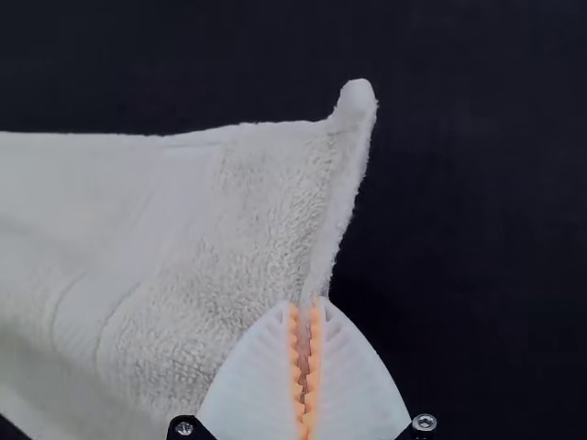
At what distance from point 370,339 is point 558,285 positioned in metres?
0.078

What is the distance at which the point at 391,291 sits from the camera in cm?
18.9

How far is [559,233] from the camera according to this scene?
18.0 cm

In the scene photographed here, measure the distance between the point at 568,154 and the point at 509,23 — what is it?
0.279ft

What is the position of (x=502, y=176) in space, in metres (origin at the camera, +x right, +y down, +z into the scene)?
(0.084, -0.023, 0.195)

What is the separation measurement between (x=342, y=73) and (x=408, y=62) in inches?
1.30

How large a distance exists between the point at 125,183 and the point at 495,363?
0.622ft

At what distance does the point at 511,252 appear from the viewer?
0.599 feet

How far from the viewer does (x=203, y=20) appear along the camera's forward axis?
0.907ft

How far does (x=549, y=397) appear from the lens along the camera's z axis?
0.157 m

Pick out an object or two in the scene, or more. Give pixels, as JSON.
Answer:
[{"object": "towel", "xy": [229, 212]}]

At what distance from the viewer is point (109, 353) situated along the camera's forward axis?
19.8 cm

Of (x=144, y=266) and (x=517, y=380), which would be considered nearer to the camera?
(x=517, y=380)

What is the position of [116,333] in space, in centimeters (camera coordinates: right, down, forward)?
(-7.9, 4.4, 20.1)

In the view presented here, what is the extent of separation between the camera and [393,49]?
0.234 meters

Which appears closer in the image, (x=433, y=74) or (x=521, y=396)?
(x=521, y=396)

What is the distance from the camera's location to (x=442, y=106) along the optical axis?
21.5cm

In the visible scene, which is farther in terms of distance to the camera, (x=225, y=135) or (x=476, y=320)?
(x=225, y=135)
